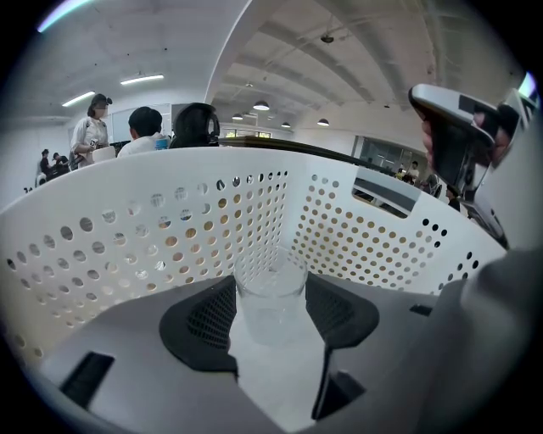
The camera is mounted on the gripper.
<question>distance camera the surface at (164,130)
(in meters)</question>
<answer>3.1</answer>
<question>How much distance separates the camera from the surface at (327,146) in meters?</question>
<answer>5.6</answer>
<question>In this picture, how far from the camera is the surface at (358,122) in meters?</question>
<answer>4.2</answer>
<question>How far into the scene is the surface at (327,102), counting from the camera in meters?</question>
<answer>4.5</answer>
